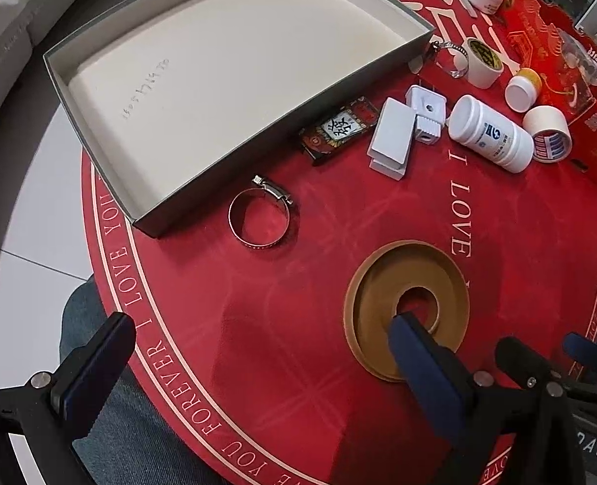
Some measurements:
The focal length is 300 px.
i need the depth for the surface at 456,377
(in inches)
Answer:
around 2.8 inches
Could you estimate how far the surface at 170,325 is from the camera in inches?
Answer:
around 5.3 inches
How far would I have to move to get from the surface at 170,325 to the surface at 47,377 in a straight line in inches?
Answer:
around 3.1 inches
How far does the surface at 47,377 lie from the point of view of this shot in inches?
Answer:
around 2.2 inches
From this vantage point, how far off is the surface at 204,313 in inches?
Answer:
around 5.5 inches
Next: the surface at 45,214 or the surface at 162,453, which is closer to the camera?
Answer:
the surface at 162,453
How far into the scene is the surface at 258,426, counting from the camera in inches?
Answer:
around 5.1 inches
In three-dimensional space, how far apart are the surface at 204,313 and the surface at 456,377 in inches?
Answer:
around 4.4 inches
